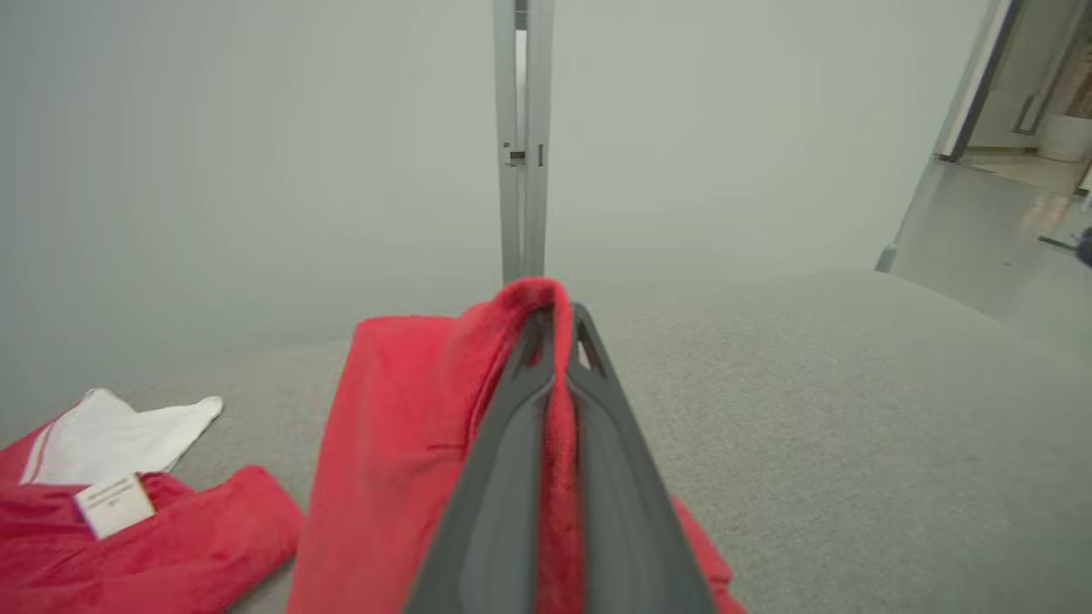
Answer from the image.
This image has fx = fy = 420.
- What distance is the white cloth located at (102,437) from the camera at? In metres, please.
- 0.279 m
